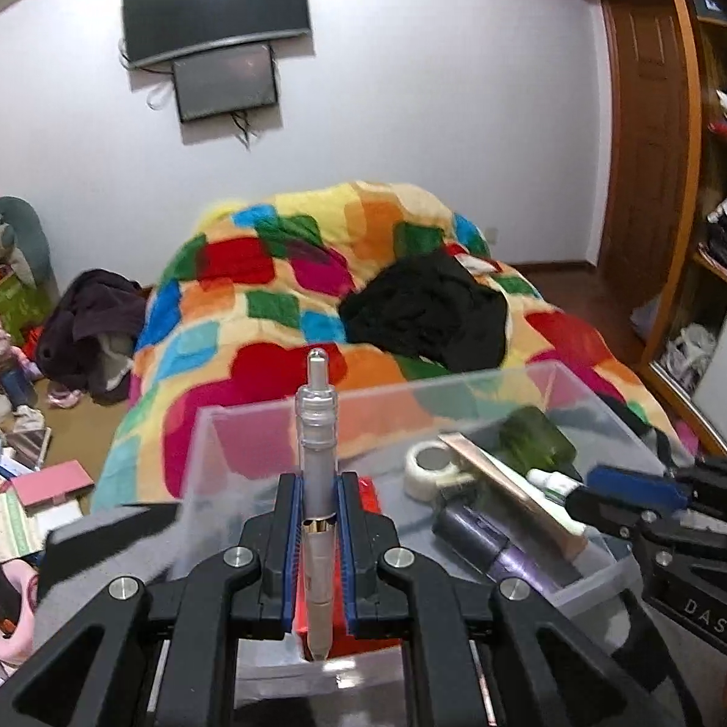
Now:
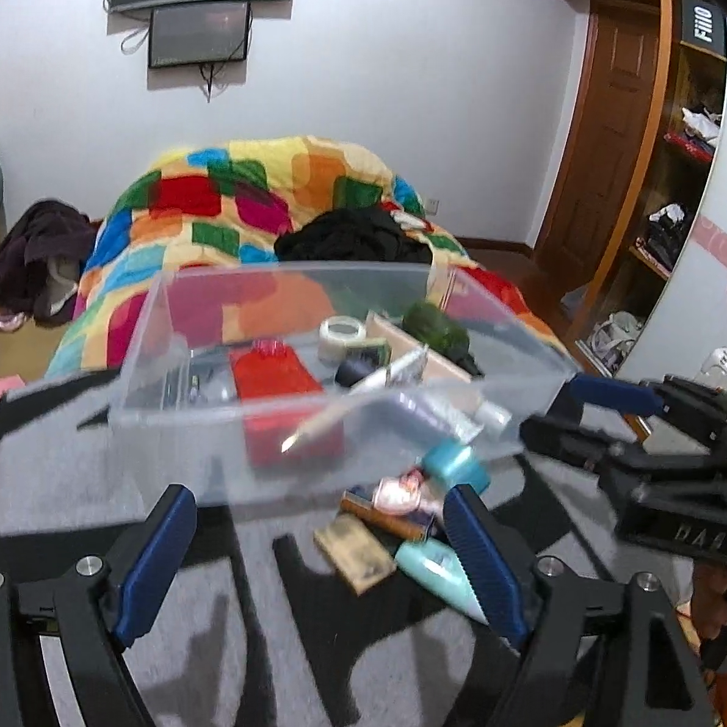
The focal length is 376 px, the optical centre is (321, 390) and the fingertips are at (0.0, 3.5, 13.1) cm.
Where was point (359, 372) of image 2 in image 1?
[463, 525]
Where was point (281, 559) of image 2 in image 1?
out of view
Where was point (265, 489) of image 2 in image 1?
[349, 686]
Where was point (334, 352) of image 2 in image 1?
[425, 491]
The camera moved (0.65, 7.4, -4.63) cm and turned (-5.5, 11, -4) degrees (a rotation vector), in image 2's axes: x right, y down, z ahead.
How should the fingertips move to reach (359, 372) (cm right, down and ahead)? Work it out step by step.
In image 1: (463, 525)
Lens distortion: too large to triangulate
Estimated depth ~ 25.3 cm
Right of the camera = (x - centre x) * depth / focal length = (359 - 321) * 25.3 / 376 = 2.6 cm
Down from the camera = (y - centre y) * depth / focal length = (372 - 390) * 25.3 / 376 = -1.2 cm
Offset = (right, down, depth) - fingertips = (2.6, -1.2, 25.3) - (0.0, 3.5, 13.1) = (2.6, -4.7, 12.2) cm
Between the fingers? no
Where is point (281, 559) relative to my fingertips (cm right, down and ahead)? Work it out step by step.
In image 1: out of view, so can't triangulate
Estimated depth ~ 17.3 cm
Right of the camera ~ -2.0 cm
Down from the camera ~ 8.4 cm
Offset = (right, down, depth) - fingertips = (-2.0, 8.4, 17.3) - (0.0, 3.5, 13.1) = (-2.0, 4.9, 4.2) cm
Between the fingers? no
